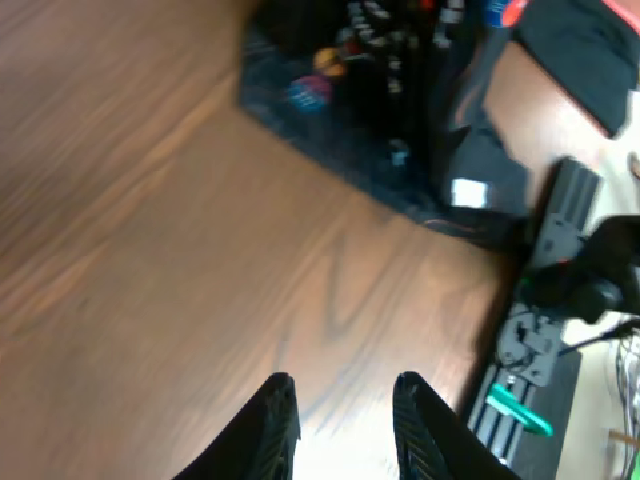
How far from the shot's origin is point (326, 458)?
40.4 cm

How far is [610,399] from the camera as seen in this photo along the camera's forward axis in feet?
4.874

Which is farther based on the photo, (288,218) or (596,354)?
(596,354)

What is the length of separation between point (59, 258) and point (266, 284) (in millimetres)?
183

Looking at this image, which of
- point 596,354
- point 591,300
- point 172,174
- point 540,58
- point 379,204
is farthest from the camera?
point 596,354

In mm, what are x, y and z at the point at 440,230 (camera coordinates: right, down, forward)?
(140, -12, 494)

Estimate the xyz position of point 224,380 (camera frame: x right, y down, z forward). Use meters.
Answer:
(-0.087, 0.129, 0.401)

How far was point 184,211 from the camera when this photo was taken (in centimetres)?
43.1

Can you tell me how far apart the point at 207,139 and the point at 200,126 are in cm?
1.6

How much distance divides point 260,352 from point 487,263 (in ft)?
0.919

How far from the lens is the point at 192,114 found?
45.9cm

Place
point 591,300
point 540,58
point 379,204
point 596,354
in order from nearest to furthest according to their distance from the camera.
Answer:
point 591,300, point 379,204, point 540,58, point 596,354

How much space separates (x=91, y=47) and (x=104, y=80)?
39mm

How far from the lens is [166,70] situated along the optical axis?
0.464m

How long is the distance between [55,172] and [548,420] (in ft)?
1.843

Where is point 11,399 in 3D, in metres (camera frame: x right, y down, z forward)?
(-0.247, 0.128, 0.359)

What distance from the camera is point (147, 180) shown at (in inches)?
16.92

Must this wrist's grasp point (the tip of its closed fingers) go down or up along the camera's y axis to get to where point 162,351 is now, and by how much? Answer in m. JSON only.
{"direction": "down", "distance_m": 0.066}

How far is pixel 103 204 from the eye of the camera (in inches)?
16.31

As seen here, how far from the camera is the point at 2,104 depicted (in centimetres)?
41.5

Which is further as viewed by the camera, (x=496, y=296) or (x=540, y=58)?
(x=540, y=58)

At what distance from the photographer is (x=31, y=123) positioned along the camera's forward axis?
1.368 feet

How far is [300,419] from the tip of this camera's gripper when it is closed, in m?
0.342

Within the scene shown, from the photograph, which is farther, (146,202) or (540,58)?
(540,58)

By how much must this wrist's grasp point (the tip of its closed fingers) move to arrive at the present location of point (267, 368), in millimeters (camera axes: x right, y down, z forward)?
(-54, 88, 317)

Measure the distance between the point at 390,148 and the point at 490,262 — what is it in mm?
179

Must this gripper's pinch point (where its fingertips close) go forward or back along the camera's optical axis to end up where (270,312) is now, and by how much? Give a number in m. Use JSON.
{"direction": "forward", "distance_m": 0.331}
